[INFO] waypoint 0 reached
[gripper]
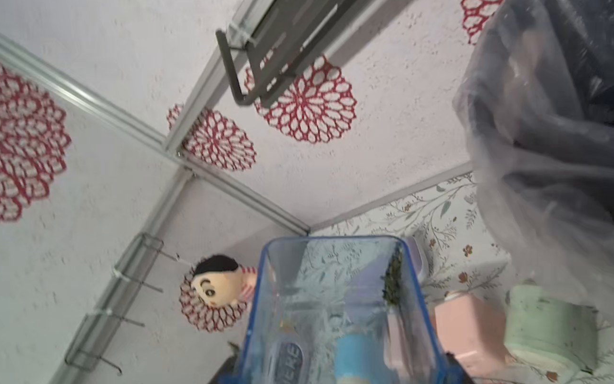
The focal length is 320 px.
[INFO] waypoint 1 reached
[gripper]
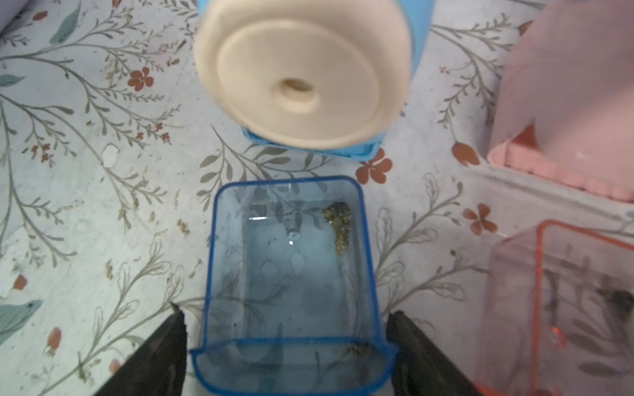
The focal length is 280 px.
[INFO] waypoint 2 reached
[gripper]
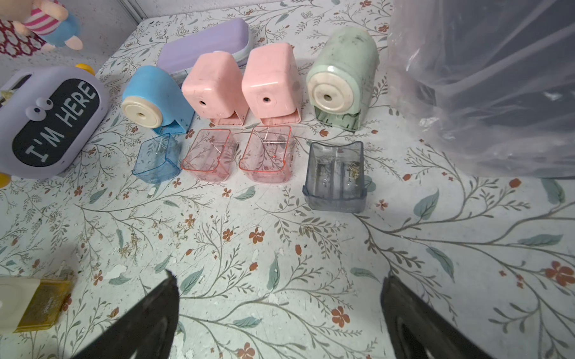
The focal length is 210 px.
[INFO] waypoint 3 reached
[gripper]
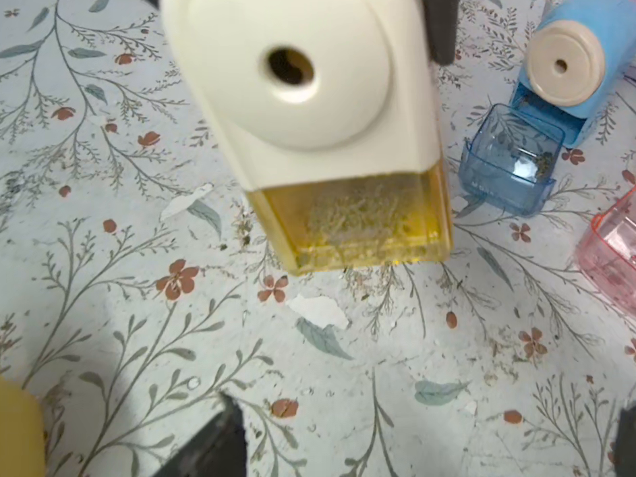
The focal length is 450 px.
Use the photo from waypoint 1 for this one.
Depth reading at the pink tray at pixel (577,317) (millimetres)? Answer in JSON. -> {"value_mm": 110}
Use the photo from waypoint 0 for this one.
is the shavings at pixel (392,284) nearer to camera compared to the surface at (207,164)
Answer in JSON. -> {"value": true}
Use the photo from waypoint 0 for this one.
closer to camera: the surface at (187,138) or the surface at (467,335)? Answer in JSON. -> {"value": "surface at (467,335)"}
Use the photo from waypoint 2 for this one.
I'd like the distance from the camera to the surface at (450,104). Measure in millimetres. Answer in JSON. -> {"value_mm": 169}
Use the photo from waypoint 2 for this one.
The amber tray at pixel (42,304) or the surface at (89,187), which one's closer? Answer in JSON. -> {"value": "amber tray at pixel (42,304)"}
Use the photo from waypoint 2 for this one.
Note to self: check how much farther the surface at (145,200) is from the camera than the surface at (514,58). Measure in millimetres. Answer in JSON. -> {"value_mm": 174}
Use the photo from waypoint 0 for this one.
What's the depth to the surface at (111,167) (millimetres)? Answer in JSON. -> {"value_mm": 765}
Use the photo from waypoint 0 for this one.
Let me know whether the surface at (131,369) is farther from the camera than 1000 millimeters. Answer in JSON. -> {"value": false}
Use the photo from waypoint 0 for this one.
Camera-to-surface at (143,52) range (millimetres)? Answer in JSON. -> {"value_mm": 612}
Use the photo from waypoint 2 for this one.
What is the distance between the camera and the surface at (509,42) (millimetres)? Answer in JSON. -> {"value_mm": 120}
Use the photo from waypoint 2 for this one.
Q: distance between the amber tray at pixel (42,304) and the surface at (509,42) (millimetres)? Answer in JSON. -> {"value_mm": 465}
